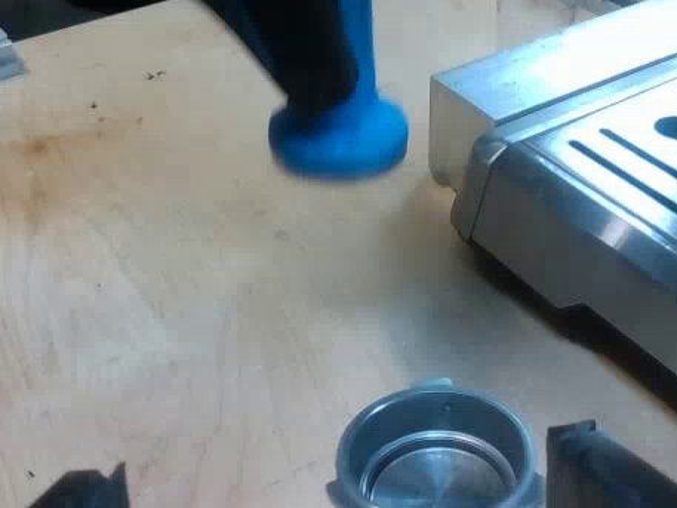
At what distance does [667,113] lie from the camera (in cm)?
37.7

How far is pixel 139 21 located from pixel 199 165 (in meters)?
0.194

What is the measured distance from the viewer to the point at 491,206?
1.213ft

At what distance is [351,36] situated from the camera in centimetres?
29.9

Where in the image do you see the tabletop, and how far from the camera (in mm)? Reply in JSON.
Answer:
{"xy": [131, 310], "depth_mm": 389}

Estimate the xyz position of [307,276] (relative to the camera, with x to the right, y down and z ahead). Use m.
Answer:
(-0.014, 0.010, 0.400)

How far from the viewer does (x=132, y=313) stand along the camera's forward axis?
38.8 cm

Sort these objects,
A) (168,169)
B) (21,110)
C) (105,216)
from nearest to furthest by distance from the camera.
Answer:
(105,216) < (168,169) < (21,110)

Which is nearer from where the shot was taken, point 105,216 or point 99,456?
point 99,456

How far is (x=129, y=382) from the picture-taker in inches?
13.97

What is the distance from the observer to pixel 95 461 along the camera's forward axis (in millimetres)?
324

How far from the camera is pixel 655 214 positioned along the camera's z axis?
32.5 centimetres

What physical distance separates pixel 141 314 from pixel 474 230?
0.146m

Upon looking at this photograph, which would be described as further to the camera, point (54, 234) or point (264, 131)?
point (264, 131)

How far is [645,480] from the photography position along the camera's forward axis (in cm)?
9.7

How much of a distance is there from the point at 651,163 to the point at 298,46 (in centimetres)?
14.6

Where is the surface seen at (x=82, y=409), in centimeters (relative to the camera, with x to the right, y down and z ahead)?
(-9.9, 6.0, 34.5)

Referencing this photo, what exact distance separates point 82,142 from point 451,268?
0.228m
